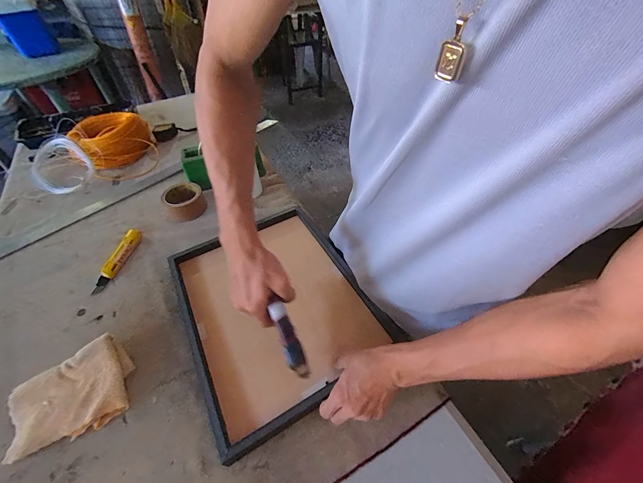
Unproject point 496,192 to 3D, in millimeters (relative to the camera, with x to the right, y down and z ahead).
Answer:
(113, -32, 182)

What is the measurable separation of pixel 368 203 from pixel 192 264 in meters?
0.444

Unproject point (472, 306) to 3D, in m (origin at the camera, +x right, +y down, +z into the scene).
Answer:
(0.161, 0.069, 0.300)

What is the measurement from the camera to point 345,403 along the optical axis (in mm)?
360

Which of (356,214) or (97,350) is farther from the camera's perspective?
(97,350)

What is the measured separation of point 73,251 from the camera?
2.145 feet

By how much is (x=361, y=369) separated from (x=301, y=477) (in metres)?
0.164

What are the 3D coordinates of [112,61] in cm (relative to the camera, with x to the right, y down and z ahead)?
(-152.1, -130.7, 205.6)

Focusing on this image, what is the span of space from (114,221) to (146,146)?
34.0 centimetres

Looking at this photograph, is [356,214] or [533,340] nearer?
[533,340]

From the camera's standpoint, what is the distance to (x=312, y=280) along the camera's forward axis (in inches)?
22.47

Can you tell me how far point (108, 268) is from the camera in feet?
1.982

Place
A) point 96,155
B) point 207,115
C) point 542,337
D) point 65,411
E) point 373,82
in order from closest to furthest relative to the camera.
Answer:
point 373,82 < point 542,337 < point 207,115 < point 65,411 < point 96,155

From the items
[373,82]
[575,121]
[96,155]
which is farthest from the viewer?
[96,155]

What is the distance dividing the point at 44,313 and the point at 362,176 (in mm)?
668

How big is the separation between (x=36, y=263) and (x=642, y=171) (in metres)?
0.931

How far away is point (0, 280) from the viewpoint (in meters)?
0.611

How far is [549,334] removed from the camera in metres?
0.235

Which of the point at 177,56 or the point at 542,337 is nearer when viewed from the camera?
the point at 542,337

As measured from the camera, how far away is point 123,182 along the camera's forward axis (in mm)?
827

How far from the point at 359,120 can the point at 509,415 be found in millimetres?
1300

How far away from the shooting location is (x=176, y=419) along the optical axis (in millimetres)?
422

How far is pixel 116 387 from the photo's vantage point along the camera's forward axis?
43.3 cm
